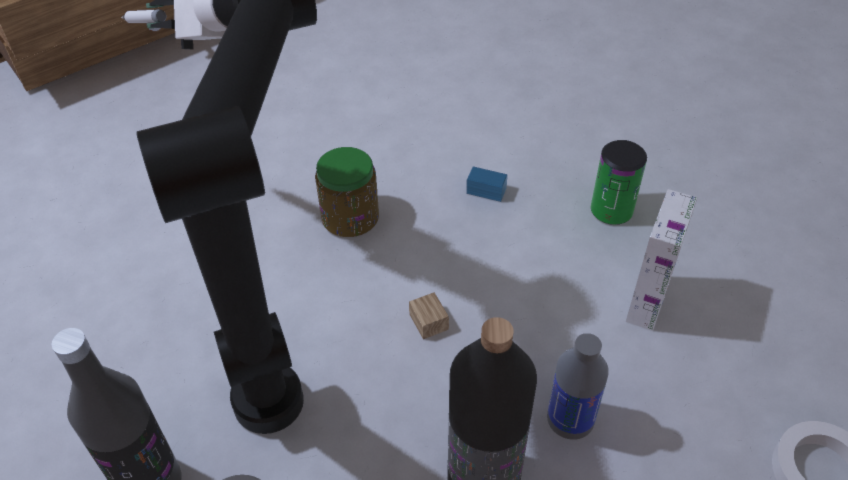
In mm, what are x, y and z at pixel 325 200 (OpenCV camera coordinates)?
(-144, -58, 1226)

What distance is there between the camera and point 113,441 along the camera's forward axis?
0.871 metres

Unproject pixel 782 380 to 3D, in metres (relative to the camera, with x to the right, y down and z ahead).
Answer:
(0.472, 0.185, 1.104)

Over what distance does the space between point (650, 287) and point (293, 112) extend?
707mm

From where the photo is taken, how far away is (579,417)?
101.0 cm

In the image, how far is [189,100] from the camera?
59.03 inches

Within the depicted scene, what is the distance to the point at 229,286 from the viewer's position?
75.8 centimetres

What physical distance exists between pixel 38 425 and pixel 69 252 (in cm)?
29.4

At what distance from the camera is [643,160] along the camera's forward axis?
1207 millimetres

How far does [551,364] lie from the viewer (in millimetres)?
1125

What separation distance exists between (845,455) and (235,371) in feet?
2.433

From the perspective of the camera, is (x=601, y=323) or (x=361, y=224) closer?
(x=601, y=323)

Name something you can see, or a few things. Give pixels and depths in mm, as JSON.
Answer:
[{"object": "box", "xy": [660, 258], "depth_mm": 1053}]

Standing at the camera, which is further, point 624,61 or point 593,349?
point 624,61

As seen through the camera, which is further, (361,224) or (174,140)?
(361,224)

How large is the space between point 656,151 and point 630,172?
0.222 m

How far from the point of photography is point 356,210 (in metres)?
1.231

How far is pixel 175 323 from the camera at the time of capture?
3.860 ft
